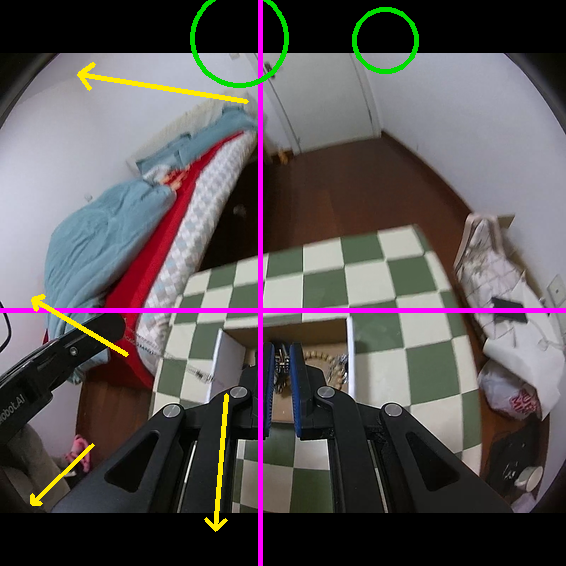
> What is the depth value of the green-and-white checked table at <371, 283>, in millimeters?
Roughly 336 mm
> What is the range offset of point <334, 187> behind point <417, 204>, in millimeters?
Roughly 334 mm
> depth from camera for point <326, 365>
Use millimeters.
Roughly 290 mm
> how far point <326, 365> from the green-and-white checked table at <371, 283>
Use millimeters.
Roughly 152 mm
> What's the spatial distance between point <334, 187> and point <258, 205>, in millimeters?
Roughly 575 mm
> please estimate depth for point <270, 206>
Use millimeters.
Roughly 1449 mm
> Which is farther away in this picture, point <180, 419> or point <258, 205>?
Point <258, 205>
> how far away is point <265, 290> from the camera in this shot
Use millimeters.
Roughly 412 mm
